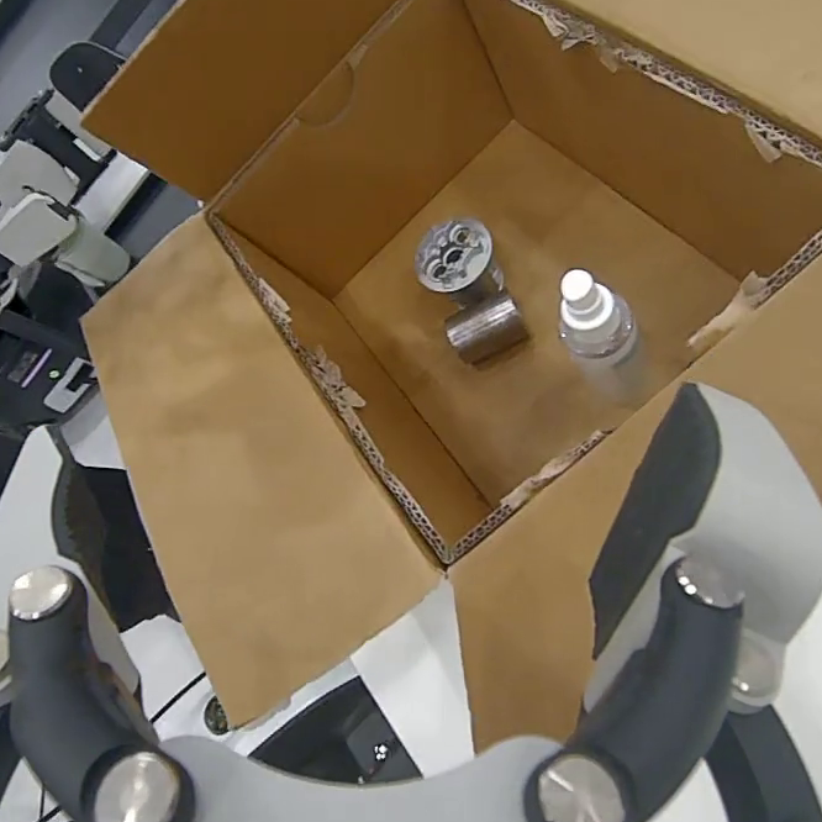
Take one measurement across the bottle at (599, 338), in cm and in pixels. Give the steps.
Physical size: about 4.0 cm
Opposite edges: (570, 350), (635, 324)
Size in the image = sqrt((635 - 570)^2 + (350 - 324)^2) = 70 px
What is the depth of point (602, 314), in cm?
30.6
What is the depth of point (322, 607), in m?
0.271
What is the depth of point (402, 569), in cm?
26.2
